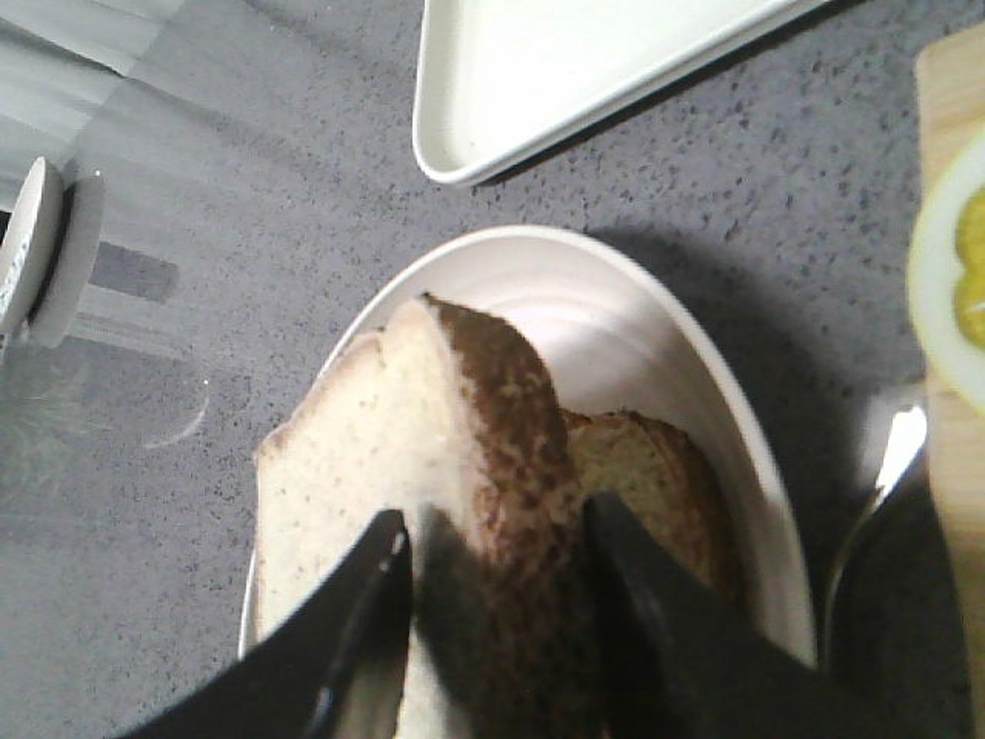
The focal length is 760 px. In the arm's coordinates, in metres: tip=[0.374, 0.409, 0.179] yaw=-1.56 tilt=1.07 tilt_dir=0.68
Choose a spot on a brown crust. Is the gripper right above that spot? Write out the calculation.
Brown crust: at (508, 464)
Spot straight below the gripper: (507, 559)
Gap right in the image ≈ 0.012 m
Gap up in the image ≈ 0.011 m
Image right, in the arm's axes = (cos(yaw), sin(yaw)) = (cos(-1.56), sin(-1.56)) = (0.011, -1.000)
Image up, in the arm's axes = (-sin(yaw), cos(yaw)) = (1.000, 0.011)
Move = gap right * image right + gap up * image up = 0.012 * (0.011, -1.000) + 0.011 * (1.000, 0.011) = (0.011, -0.012) m
Target = tip + move = (0.374, 0.409) + (0.011, -0.012) = (0.385, 0.397) m
Distance to move = sqrt(0.011^2 + (-0.012)^2) = 0.016 m
Lined up (within 0.02 m)? 0.016 < 0.02, so yes
